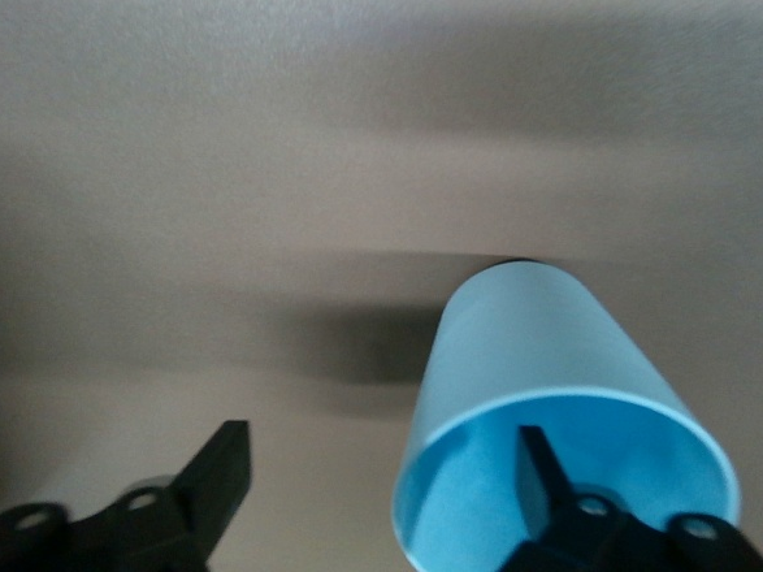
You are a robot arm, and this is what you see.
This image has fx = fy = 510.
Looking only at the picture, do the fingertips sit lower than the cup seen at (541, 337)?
yes
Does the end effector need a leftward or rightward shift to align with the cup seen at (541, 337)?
right
